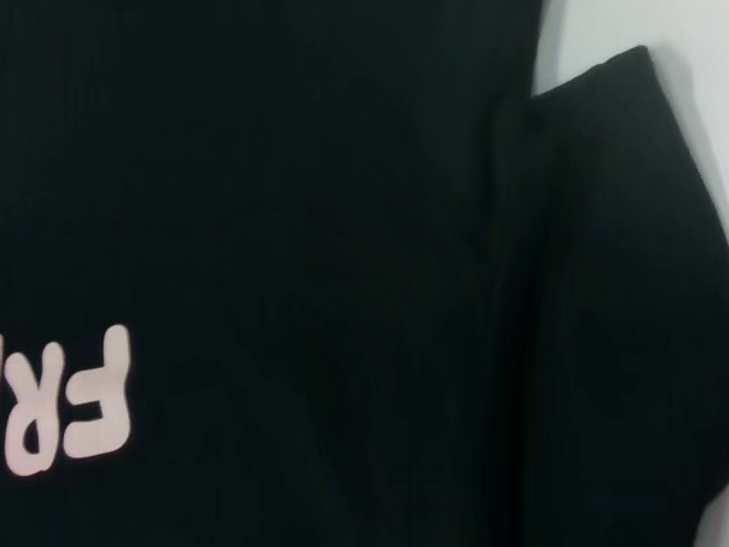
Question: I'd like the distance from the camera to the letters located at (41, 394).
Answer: It's 34.9cm away.

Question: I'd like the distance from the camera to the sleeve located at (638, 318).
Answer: It's 22.4cm away.

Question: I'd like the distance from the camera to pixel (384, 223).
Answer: It's 27.6cm away.

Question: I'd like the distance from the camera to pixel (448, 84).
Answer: It's 27.3cm away.

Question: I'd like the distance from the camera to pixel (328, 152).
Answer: It's 29.5cm away.

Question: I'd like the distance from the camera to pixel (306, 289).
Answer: It's 28.8cm away.

